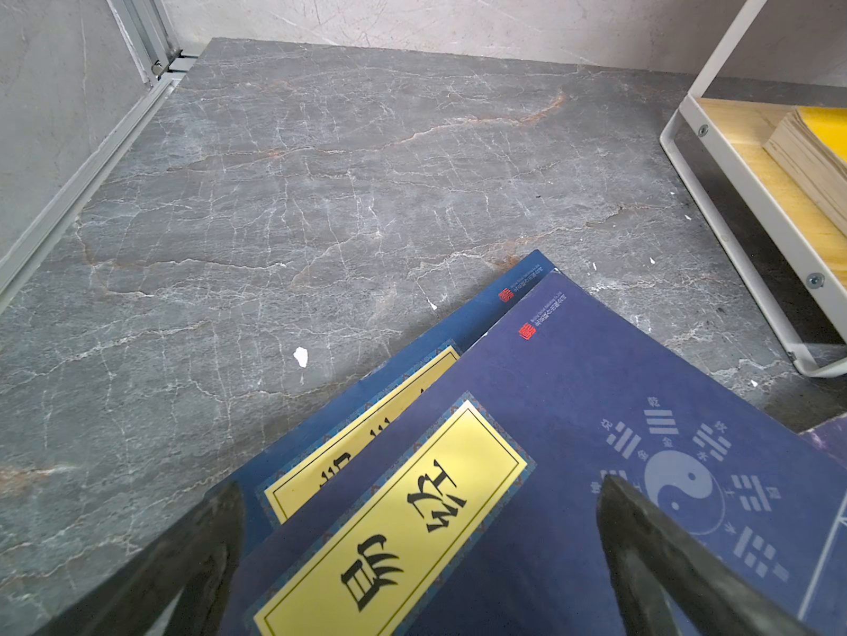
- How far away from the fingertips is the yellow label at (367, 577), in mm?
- The yellow label at (367, 577) is 37 mm away.
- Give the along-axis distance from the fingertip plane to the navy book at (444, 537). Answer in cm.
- The navy book at (444, 537): 1.0 cm.
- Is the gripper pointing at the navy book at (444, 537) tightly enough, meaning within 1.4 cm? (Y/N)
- N
